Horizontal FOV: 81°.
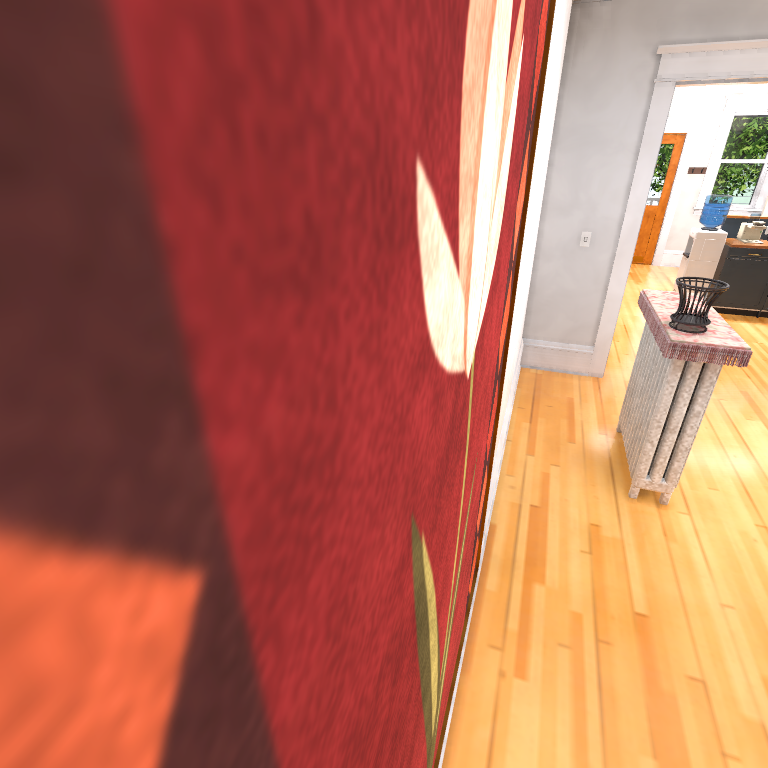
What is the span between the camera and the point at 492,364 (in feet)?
2.40

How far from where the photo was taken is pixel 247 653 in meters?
0.11

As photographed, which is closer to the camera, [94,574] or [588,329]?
[94,574]

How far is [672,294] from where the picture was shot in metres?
2.81

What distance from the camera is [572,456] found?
10.017 feet

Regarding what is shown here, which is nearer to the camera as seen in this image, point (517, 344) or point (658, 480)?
point (658, 480)

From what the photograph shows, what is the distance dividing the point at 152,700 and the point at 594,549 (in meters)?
2.65

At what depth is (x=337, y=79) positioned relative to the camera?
0.370ft

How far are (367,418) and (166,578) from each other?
102 millimetres

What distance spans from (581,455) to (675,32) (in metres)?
2.87

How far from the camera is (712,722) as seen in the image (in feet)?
5.36

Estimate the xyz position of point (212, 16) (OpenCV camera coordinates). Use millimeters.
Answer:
(-27, -59, 72)

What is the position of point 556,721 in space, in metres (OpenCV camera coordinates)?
(0.628, 1.228, 1.636)

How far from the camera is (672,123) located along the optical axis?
7.16 meters

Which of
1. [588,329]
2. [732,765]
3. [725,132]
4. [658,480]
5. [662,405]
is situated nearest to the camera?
[732,765]

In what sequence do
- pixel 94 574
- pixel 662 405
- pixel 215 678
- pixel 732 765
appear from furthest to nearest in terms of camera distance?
1. pixel 662 405
2. pixel 732 765
3. pixel 215 678
4. pixel 94 574

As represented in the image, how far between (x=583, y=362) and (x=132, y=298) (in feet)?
14.59

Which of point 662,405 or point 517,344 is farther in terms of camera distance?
point 517,344

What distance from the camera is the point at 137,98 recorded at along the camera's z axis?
62mm

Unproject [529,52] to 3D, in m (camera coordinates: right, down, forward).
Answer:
(0.173, -0.394, 0.535)

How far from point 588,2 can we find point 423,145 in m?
4.04

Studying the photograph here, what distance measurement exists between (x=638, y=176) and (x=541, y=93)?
126.81 inches

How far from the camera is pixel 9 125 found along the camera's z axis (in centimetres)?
4.8
